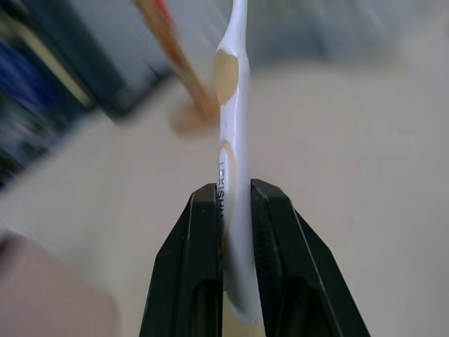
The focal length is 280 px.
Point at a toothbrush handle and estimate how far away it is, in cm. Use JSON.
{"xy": [233, 140], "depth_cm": 9.2}
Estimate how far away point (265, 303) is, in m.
0.069
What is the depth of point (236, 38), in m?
0.109
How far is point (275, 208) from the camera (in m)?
0.071
